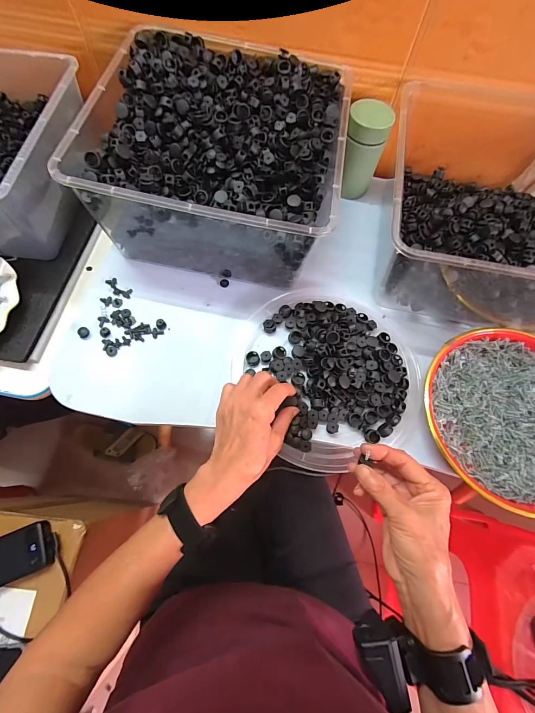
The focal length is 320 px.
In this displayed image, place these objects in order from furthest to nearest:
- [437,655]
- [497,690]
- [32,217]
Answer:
1. [497,690]
2. [32,217]
3. [437,655]

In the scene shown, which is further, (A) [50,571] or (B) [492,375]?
(A) [50,571]

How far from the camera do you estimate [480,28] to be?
37.1 cm

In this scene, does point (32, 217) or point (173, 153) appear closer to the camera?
point (173, 153)

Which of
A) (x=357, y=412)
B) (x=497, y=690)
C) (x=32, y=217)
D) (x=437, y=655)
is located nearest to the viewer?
(x=437, y=655)

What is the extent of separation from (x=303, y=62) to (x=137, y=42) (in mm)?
215

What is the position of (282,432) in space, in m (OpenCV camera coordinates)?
(0.017, 0.082, 0.346)

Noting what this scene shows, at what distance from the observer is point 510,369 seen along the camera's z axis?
409mm

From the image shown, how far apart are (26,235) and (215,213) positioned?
1.069 feet

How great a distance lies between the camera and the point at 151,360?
15.99 inches

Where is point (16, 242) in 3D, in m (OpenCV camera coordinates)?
(-0.374, -0.169, 0.476)

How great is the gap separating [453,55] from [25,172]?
22.05 inches

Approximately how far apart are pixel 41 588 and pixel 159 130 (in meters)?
0.71

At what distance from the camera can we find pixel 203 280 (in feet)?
1.49

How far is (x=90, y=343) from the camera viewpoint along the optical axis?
40.4 centimetres

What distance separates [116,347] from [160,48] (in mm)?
394

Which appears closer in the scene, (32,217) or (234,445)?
(234,445)

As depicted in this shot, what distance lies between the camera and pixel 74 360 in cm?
39.4

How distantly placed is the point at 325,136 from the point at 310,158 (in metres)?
0.04

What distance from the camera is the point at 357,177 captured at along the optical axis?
0.52 m

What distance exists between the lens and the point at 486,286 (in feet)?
1.41

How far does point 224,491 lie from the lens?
306 millimetres

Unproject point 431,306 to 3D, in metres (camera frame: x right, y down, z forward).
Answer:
(0.221, -0.068, 0.431)
